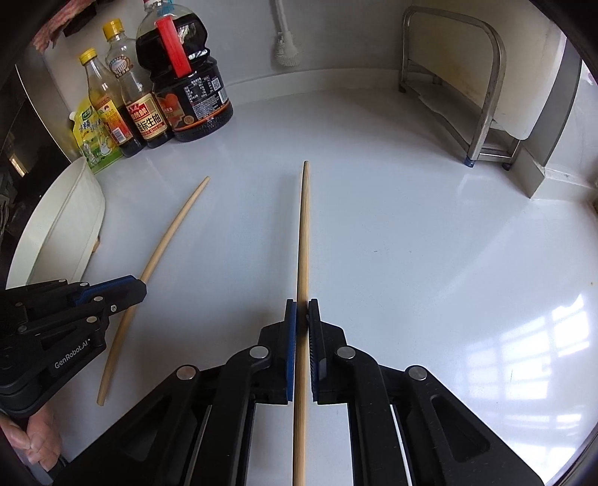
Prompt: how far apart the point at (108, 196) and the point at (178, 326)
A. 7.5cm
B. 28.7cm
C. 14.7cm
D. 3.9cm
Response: B

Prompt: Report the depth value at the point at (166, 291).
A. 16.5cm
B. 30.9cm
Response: A

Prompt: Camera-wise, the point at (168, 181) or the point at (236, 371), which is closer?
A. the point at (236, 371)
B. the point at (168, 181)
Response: A

